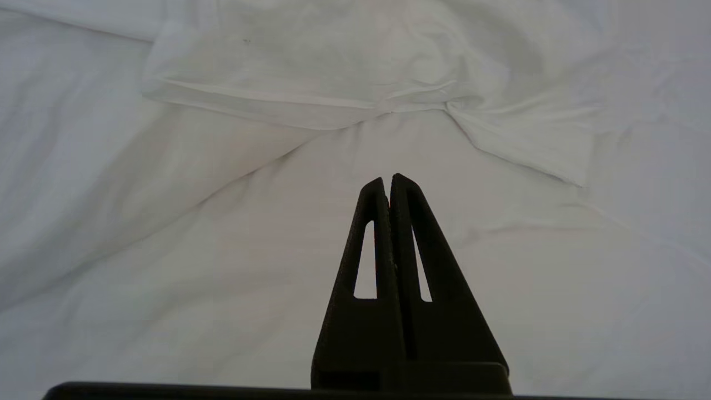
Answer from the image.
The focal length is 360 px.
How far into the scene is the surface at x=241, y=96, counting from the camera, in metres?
Around 0.259 m.
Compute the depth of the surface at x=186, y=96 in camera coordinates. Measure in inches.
Maybe 9.7 in.
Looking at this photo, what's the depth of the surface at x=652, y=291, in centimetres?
Somewhere near 35.3 cm.
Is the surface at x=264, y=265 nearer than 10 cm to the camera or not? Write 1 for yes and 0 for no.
0
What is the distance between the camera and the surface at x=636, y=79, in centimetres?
About 46.6 cm from the camera.
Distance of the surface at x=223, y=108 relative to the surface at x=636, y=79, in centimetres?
They're about 50.9 cm apart.
